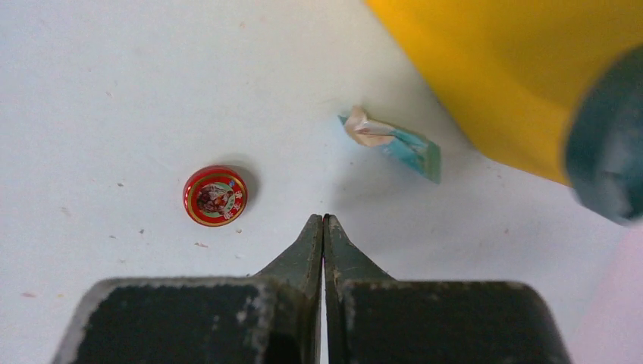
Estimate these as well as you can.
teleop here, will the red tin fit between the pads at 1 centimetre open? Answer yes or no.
No
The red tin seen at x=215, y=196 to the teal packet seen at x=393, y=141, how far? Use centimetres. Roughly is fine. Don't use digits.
Nine centimetres
